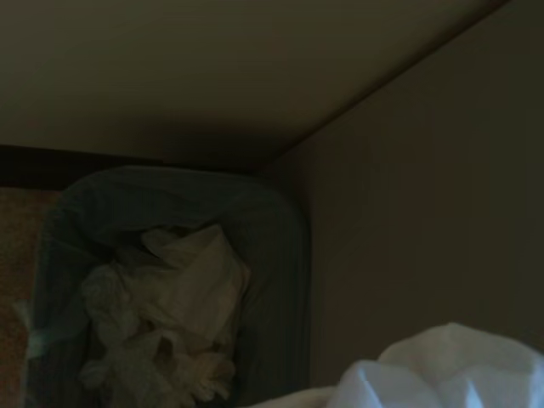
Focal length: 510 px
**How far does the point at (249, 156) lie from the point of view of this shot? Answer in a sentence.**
That's 0.662 m.

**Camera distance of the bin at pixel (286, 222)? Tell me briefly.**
Approximately 0.543 m.

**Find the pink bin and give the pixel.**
I'd need a view that shows the pink bin, and this one doesn't.

